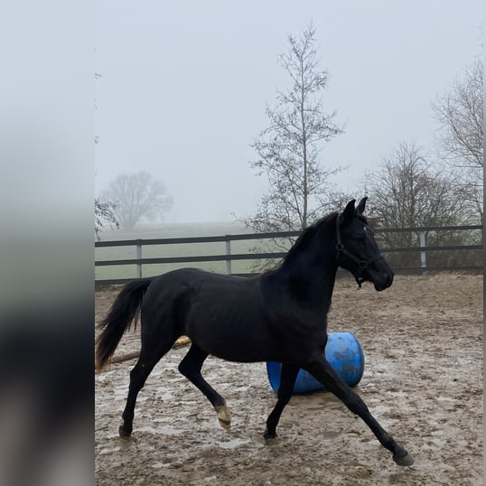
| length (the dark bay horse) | 2.14 m |
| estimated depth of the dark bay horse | 4.39 m |
